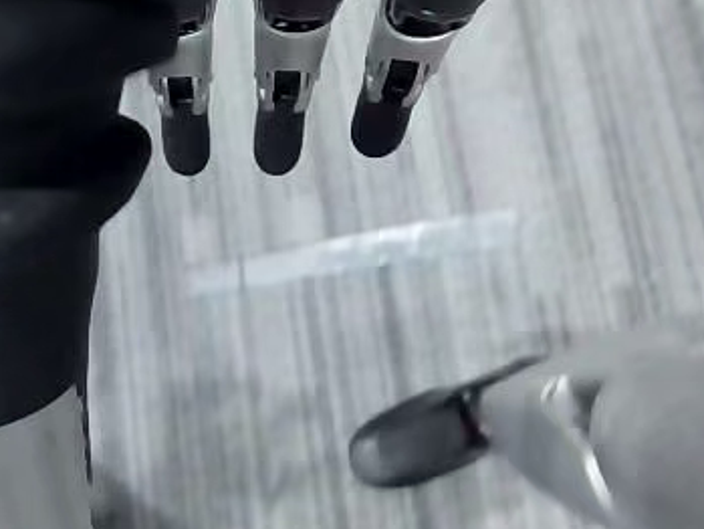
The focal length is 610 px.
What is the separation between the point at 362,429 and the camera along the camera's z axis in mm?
560

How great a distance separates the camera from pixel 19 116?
43mm

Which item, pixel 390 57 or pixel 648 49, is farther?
pixel 648 49

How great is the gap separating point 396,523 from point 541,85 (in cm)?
41.8

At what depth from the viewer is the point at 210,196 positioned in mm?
617

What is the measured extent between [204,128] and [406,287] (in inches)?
17.20

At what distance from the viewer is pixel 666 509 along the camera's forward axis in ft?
0.512

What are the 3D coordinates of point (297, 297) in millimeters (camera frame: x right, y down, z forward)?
(-53, 32, 591)

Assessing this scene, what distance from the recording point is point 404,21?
5.33 inches

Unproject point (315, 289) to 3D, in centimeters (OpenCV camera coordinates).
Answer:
(-3.6, 2.4, 59.1)

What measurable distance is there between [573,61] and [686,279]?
216mm

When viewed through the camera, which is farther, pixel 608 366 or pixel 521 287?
pixel 521 287

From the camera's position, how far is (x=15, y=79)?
0.042 m

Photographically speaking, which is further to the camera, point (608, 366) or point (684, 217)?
point (684, 217)

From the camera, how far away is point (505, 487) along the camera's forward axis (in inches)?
21.44

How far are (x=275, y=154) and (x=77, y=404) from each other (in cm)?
13.7

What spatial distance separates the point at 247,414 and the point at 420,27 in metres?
0.492

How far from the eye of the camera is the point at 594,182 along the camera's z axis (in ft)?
1.952

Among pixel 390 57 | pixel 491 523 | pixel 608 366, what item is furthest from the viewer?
pixel 491 523

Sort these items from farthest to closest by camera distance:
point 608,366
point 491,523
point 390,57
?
point 491,523, point 608,366, point 390,57

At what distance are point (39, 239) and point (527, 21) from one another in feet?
2.126

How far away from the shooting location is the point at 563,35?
622 mm

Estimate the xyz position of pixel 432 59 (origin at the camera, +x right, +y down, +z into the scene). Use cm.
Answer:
(1.7, -4.6, 15.1)
